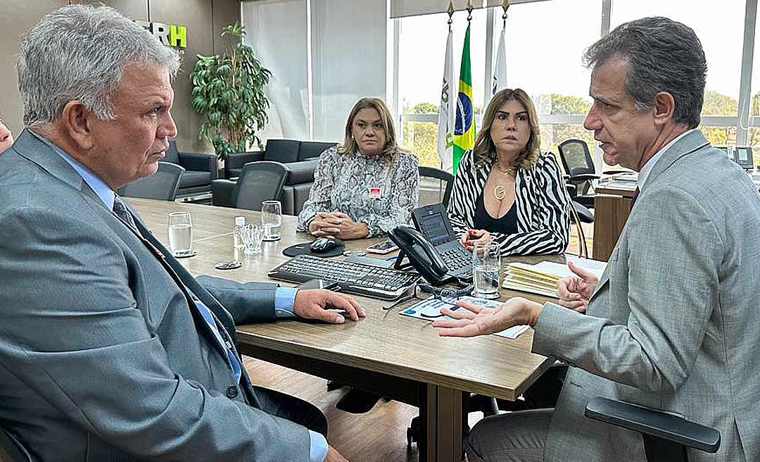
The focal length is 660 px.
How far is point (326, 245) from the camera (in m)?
2.363
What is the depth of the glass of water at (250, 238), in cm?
243.2
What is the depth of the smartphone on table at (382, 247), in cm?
245.5
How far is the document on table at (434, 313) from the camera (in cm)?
171.9
